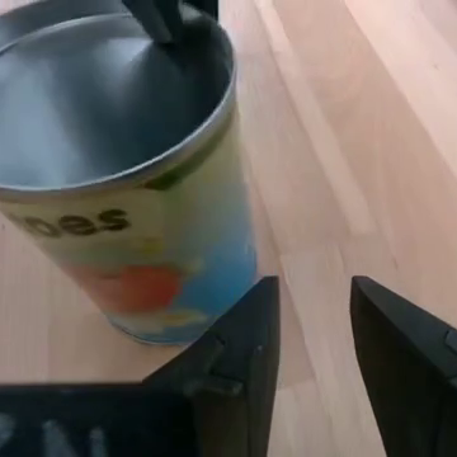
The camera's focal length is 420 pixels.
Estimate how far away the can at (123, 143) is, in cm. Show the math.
Actual span ≈ 6.8 cm
Edges: (34, 239), (226, 34)
Apparent span = √((226 - 34)² + (239 - 34)²) = 281 px
Depth = focal length · actual span / apparent span = 420 · 6.8 / 281 = 10.2 cm
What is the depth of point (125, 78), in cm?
10.3
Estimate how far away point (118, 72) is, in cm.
10.4
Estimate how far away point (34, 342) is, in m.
0.156
